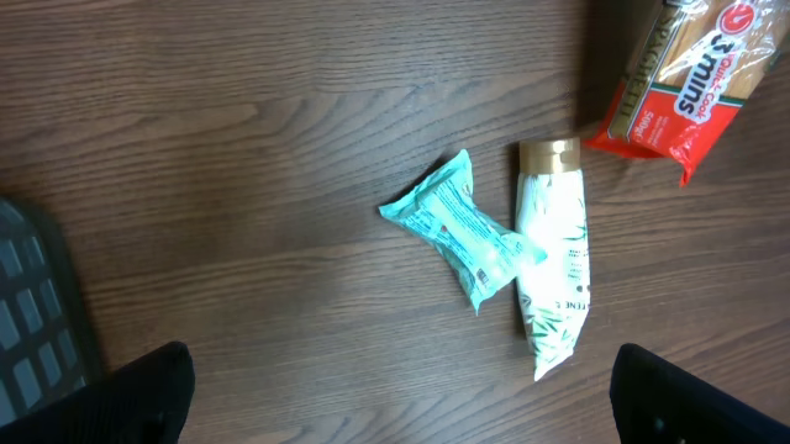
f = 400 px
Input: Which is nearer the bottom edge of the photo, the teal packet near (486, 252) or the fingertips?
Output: The fingertips are nearer the bottom of the photo than the teal packet near (486, 252).
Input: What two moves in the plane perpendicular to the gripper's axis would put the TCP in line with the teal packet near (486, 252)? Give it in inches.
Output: It's 2.9 inches to the right and 3.7 inches down in the gripper's frame.
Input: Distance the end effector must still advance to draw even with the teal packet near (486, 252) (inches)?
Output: The teal packet near (486, 252): 8.4 inches.
